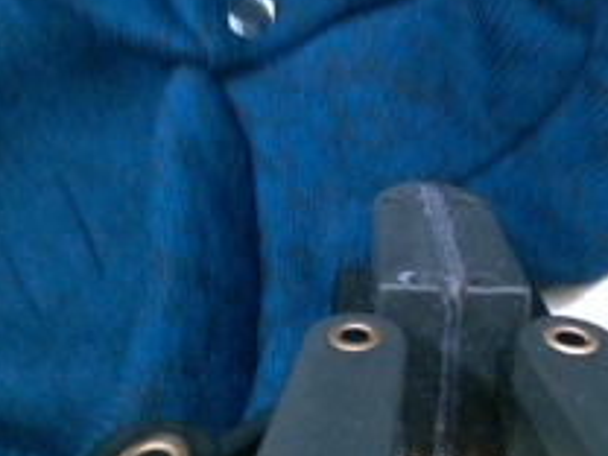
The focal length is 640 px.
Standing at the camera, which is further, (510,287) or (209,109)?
(209,109)

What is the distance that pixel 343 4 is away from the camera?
0.155 meters

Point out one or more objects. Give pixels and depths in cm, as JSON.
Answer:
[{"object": "small round snap", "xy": [249, 13], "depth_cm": 15.8}]

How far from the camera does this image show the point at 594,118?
0.451 ft

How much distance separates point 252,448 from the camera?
66 mm

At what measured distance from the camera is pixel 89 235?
156mm

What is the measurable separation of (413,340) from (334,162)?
0.073 meters

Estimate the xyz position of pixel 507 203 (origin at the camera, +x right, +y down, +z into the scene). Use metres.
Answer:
(0.043, -0.005, 0.132)

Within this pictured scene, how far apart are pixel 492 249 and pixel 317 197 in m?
0.063

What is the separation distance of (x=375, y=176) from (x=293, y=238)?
0.078 feet

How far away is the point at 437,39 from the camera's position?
14.7 centimetres

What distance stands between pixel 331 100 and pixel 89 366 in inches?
3.10

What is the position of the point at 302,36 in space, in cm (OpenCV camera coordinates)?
(0.0, -4.8, 15.6)

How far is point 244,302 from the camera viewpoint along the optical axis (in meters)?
0.127

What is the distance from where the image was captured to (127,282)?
148 millimetres

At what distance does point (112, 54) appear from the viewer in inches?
6.53

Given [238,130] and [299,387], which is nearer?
[299,387]
